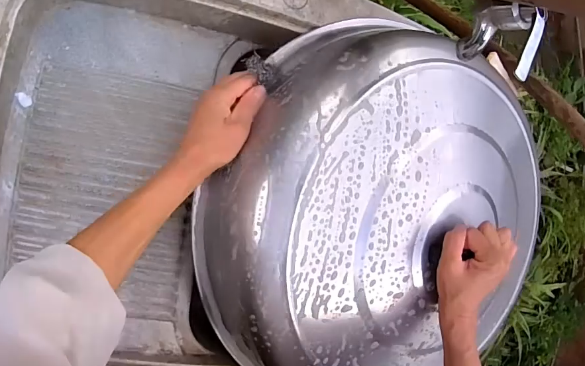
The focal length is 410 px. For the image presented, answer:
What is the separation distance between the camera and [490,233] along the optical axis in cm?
40.0

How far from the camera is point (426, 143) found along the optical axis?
42.3cm

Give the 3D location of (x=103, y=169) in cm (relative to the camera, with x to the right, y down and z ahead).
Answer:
(-23.3, -1.7, 47.0)

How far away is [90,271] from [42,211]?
0.216m

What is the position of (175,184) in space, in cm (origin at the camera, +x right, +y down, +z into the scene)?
(-10.9, 0.1, 37.4)

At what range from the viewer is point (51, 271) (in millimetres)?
256

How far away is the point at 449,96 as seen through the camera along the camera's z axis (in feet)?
1.460

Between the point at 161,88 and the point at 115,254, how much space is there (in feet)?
0.863

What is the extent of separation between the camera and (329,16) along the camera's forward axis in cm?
49.7

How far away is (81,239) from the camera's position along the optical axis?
12.01 inches

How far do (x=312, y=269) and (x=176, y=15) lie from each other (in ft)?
1.171

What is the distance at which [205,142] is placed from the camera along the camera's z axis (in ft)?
1.311

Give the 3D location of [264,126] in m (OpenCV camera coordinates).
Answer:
(-0.028, -0.057, 0.408)

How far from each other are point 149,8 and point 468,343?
549 mm

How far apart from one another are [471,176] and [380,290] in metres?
0.170

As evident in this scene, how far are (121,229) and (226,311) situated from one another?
188 mm

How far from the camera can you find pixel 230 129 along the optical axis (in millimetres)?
407

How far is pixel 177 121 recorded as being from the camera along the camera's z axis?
0.514 metres
